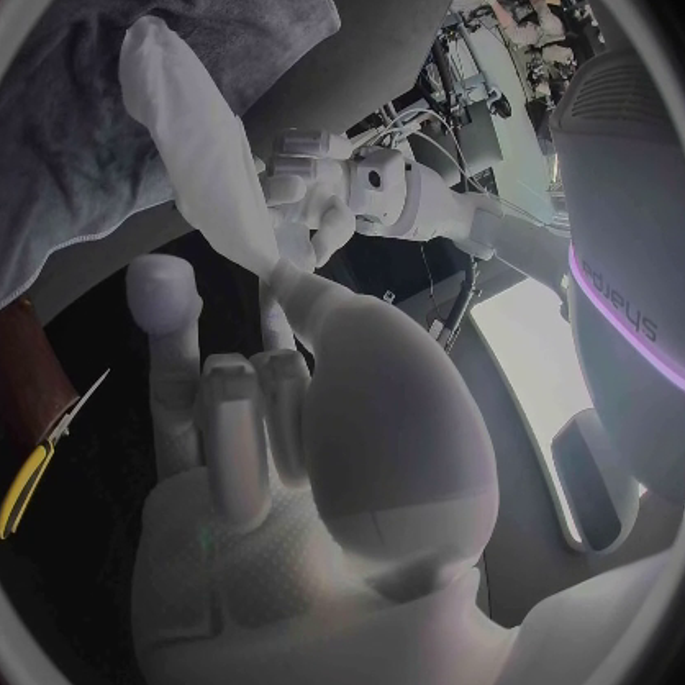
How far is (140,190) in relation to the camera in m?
0.15

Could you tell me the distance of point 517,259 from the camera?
0.36m

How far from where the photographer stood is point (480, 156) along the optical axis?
103.6 cm

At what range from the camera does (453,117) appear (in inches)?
22.58

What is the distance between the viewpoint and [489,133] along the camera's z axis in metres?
0.95

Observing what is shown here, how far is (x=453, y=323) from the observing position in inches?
29.85

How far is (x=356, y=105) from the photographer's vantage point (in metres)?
0.41

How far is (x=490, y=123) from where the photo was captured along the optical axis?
0.92m

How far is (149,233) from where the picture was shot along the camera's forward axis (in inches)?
10.20

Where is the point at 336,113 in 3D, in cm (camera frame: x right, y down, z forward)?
(-0.4, -41.3, 39.5)
